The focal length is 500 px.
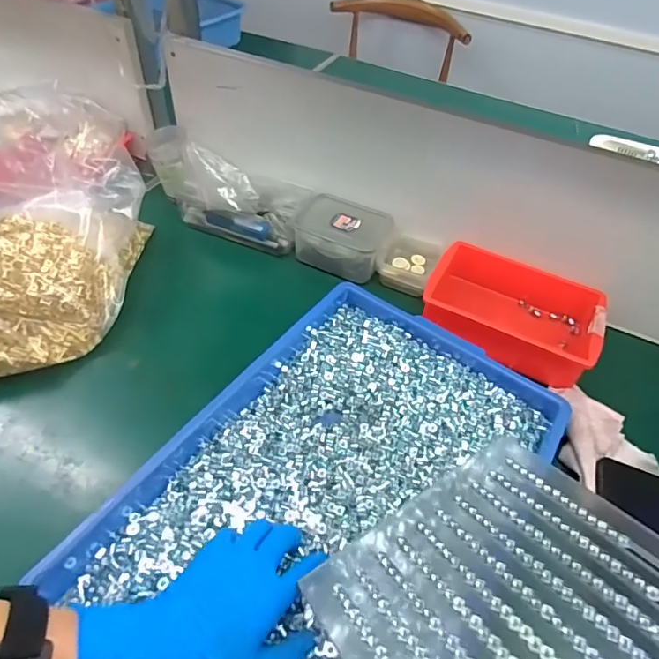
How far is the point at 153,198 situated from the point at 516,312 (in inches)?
22.34

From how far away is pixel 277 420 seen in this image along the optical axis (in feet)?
1.700

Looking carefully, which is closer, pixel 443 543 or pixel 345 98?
pixel 443 543

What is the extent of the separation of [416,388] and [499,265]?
0.775ft

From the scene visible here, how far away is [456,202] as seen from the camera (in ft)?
3.111

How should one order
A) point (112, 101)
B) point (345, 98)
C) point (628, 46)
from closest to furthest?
point (112, 101) → point (345, 98) → point (628, 46)

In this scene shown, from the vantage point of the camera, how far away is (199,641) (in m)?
0.352

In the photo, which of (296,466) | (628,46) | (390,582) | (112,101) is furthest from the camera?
(628,46)

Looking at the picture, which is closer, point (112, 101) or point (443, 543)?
point (443, 543)

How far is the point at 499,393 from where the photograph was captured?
1.760 feet

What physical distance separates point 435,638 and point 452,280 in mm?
452

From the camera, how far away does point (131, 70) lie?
2.312 ft

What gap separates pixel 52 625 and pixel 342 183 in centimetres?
79.8

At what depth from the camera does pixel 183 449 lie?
47.9 centimetres

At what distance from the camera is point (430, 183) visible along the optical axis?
3.109 ft

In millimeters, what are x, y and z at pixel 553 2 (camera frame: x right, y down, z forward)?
(823, -1201, 1716)

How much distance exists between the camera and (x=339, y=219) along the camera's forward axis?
2.183ft

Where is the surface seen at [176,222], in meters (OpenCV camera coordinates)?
(-0.246, -0.174, 0.799)

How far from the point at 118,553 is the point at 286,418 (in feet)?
0.599

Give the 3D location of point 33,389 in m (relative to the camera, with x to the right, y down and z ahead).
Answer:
(-0.314, 0.062, 0.545)

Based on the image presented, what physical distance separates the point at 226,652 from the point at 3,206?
0.556 metres

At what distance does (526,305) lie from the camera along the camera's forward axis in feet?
2.154

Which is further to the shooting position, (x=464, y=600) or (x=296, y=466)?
(x=296, y=466)
